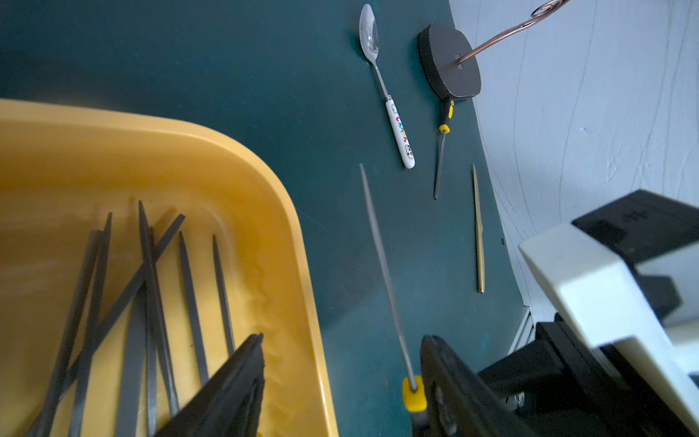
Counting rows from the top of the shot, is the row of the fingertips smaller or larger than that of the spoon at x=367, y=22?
The row number is larger for the fingertips.
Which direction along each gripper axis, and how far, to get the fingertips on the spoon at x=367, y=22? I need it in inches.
It needs 0.9 inches right, 5.7 inches up and 11.0 inches forward.
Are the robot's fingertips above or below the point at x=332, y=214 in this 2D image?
In the 2D image, the robot's fingertips are below the point at x=332, y=214.
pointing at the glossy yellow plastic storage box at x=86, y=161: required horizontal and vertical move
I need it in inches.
4.0 inches left and 2.5 inches up to line up with the glossy yellow plastic storage box at x=86, y=161.
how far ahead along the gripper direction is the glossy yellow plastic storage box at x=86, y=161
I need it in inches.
Looks like 1.2 inches.
